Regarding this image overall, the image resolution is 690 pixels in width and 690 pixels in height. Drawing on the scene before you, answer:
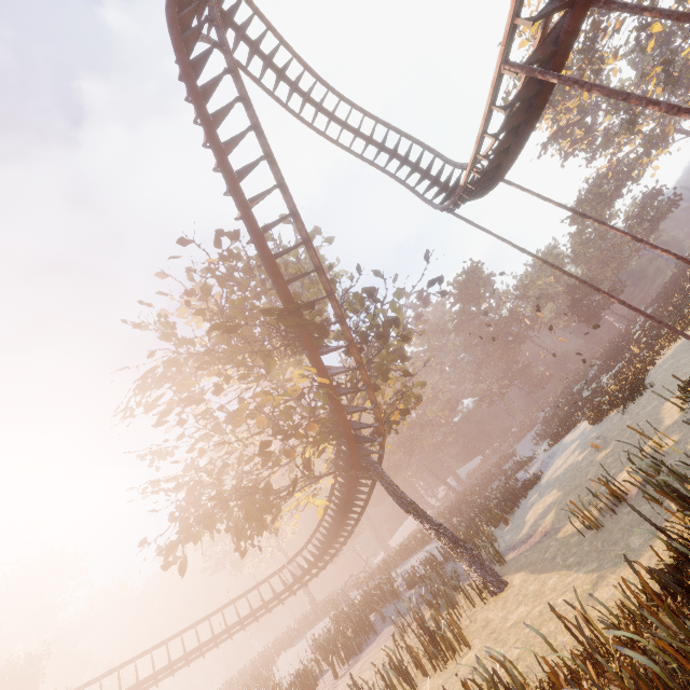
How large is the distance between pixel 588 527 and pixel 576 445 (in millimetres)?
12299

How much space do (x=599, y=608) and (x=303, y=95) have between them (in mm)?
24187

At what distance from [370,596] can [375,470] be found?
51.4 ft

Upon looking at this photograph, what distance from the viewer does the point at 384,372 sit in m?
14.7

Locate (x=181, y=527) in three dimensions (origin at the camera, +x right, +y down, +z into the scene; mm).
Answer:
(-5907, 6609, 12477)

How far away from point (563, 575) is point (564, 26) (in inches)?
552

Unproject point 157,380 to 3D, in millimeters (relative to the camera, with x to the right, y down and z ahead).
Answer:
(-7684, 1439, 14172)

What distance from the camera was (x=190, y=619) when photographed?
66.6 m

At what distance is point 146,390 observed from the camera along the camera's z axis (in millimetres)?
14875

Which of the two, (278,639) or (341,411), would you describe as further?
(278,639)

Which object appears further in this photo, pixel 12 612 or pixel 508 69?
pixel 12 612

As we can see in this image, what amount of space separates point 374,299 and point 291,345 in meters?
3.57

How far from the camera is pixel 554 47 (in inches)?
297

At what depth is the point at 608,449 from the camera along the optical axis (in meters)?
16.0

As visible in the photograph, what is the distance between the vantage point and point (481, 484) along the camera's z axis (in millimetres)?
44281

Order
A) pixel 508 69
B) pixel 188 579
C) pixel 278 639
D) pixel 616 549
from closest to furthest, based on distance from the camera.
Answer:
pixel 508 69, pixel 616 549, pixel 278 639, pixel 188 579

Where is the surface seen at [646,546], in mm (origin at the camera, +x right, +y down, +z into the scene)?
(7281, 4858, 8336)

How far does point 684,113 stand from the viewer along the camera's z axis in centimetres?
599

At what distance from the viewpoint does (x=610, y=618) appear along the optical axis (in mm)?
7230

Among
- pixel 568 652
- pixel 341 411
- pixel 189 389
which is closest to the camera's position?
pixel 568 652

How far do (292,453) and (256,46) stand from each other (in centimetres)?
1855

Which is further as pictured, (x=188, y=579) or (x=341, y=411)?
(x=188, y=579)

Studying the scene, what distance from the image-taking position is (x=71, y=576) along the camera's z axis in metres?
69.6
